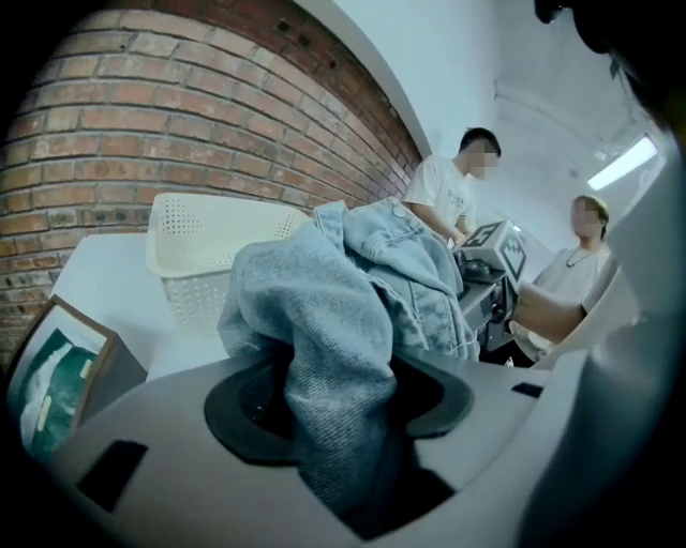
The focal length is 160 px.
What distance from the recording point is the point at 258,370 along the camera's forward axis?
0.07 m

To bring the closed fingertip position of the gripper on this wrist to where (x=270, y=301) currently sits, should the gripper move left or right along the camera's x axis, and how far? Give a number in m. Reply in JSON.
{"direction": "left", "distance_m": 0.047}

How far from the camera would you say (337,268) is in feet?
0.32

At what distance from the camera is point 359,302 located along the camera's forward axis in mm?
90

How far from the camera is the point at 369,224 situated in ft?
0.43

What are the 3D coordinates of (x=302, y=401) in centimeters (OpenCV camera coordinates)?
(-1.9, 7.1, 7.1)

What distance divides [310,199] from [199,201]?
0.40 meters

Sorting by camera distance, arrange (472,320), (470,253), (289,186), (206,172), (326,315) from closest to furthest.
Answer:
1. (326,315)
2. (472,320)
3. (470,253)
4. (206,172)
5. (289,186)

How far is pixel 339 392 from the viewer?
0.07m

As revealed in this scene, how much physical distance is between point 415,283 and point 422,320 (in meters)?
0.03

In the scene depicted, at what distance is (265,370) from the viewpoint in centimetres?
7.1

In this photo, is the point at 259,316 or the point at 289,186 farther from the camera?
the point at 289,186

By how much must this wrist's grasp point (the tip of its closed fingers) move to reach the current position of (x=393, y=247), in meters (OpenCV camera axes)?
(0.036, -0.072, 0.015)

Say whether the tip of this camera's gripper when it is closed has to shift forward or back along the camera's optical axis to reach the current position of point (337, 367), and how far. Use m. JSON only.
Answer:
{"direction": "back", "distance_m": 0.034}

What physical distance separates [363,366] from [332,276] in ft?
0.17

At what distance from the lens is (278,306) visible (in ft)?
0.29

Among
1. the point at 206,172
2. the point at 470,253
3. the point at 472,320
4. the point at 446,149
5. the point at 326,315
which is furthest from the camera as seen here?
the point at 446,149

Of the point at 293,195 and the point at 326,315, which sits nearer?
the point at 326,315

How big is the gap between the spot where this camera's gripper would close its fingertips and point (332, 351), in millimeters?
39

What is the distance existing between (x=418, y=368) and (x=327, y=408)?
52 millimetres

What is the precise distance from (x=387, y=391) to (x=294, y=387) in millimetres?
51

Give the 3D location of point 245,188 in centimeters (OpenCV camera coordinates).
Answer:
(-27.8, -24.6, 41.4)

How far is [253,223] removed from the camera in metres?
0.38

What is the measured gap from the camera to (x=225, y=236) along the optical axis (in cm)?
34.2

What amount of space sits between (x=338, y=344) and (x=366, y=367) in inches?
0.77

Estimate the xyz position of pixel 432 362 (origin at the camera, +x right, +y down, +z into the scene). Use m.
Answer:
(0.048, 0.048, 0.070)

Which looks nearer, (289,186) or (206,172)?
(206,172)
